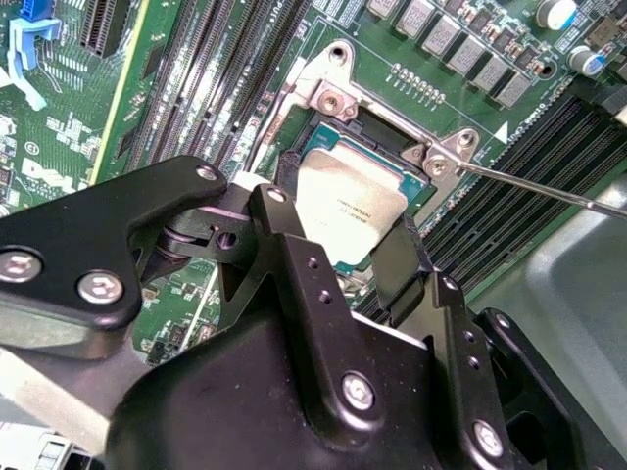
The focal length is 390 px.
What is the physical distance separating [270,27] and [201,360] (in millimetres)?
103

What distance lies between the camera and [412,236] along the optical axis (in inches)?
5.39

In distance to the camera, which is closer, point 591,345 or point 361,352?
point 361,352

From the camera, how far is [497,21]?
11.8 cm

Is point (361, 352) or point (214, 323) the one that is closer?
point (361, 352)

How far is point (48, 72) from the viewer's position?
0.428 feet

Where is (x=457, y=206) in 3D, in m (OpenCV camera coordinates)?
(0.059, -0.011, 0.158)

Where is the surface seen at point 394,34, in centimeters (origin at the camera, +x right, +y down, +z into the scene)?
(2.6, -6.3, 12.2)

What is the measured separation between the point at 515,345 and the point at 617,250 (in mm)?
75

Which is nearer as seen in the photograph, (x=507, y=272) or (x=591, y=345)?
(x=591, y=345)

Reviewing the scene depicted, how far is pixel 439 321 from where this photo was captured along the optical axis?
0.10 meters

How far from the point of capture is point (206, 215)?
0.10m

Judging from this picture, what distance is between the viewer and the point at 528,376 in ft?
0.33

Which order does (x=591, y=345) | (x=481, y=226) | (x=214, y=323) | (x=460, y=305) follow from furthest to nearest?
(x=214, y=323)
(x=481, y=226)
(x=591, y=345)
(x=460, y=305)

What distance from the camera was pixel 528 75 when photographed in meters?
0.13

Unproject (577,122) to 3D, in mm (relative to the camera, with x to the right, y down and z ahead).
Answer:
(93, -39, 135)

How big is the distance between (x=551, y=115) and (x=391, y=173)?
0.06 metres

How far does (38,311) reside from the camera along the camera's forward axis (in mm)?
54

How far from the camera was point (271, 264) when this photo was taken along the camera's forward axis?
0.09m

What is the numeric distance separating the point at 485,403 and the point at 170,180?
8.5cm

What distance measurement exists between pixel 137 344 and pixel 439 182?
0.598ft

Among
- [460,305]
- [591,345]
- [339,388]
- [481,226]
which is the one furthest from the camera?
[481,226]
